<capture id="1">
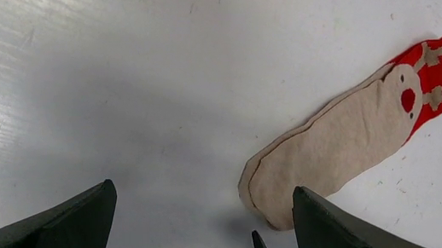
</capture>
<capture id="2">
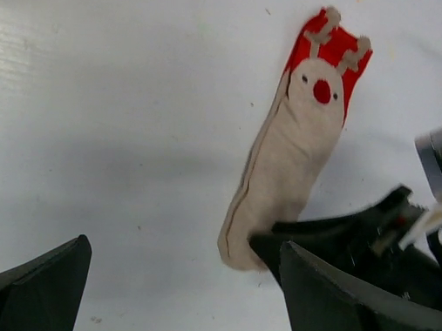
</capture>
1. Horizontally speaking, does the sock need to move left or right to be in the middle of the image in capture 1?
left
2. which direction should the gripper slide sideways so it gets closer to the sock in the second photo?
right
